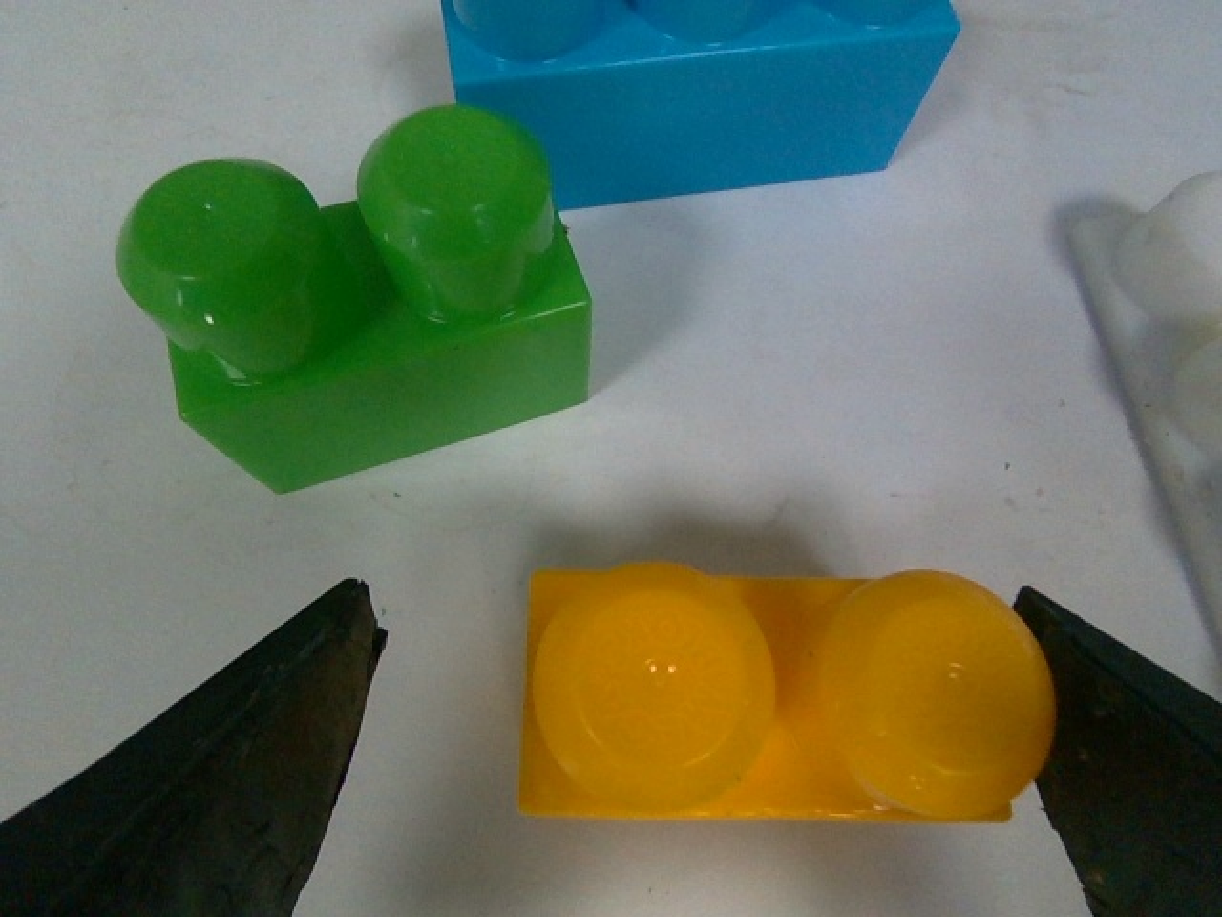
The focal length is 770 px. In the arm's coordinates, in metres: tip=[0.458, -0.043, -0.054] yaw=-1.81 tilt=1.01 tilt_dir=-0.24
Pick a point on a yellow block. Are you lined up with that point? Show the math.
Yellow block: at (694, 696)
Going straight down, the gripper lands at: (685, 608)
Gap right in the picture ≈ -0.002 m
Gap up in the picture ≈ -0.016 m
Picture right, in the arm's axes = (cos(yaw), sin(yaw)) = (cos(-1.81), sin(-1.81)) = (-0.237, -0.972)
Picture up, in the arm's axes = (-sin(yaw), cos(yaw)) = (0.972, -0.237)
Move = gap right × picture right + gap up × picture up = -0.002 × (-0.237, -0.972) + (-0.016) × (0.972, -0.237) = (-0.015, 0.006) m
Target = tip + move = (0.458, -0.043) + (-0.015, 0.006) = (0.443, -0.037) m
Distance to move = √((-0.015)² + 0.006²) = 0.016 m
Lined up (within 0.02 m)? 0.016 < 0.02, so yes
